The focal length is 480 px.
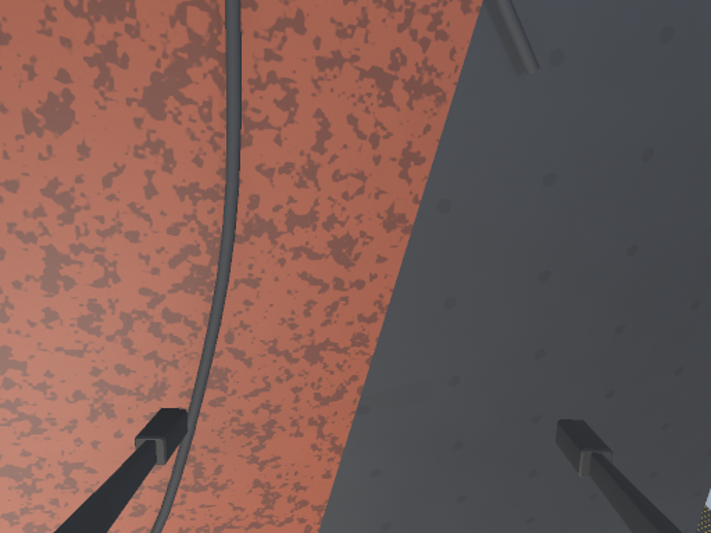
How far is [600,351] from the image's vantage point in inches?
7.86

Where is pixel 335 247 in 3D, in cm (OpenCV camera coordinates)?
(-0.6, -0.6, 14.5)

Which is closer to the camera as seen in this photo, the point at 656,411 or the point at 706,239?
the point at 706,239

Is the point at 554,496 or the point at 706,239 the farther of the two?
the point at 554,496

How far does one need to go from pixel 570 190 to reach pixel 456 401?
90 millimetres

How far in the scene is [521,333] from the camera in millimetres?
183

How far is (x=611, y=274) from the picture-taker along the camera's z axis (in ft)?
0.594

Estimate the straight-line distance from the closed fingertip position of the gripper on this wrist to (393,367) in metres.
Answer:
0.033

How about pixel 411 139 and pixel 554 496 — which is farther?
pixel 554 496

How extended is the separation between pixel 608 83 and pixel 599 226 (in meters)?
0.048

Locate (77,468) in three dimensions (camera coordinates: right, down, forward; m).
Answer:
(-0.090, 0.066, 0.157)

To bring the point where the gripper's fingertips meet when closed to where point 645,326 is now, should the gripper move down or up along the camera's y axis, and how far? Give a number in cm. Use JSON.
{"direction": "up", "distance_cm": 2.3}

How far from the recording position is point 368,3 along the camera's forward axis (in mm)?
117

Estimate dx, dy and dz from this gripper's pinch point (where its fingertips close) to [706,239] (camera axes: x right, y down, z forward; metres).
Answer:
(0.130, -0.058, 0.041)

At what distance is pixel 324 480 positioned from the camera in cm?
19.0

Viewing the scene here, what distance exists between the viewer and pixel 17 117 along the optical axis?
0.109 m

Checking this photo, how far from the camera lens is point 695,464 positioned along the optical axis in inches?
10.37

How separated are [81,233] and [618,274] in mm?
180

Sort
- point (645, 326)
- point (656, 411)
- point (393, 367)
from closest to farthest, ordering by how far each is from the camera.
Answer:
point (393, 367), point (645, 326), point (656, 411)

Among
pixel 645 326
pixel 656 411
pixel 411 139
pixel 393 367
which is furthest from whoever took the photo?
pixel 656 411

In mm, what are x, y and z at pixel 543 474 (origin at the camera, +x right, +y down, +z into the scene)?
(89, 99, 229)

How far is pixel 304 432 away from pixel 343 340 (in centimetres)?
4.1

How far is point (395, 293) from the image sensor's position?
15.9 centimetres

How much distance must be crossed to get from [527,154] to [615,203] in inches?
1.69

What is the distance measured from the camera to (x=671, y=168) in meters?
0.166

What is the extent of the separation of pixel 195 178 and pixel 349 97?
0.045m
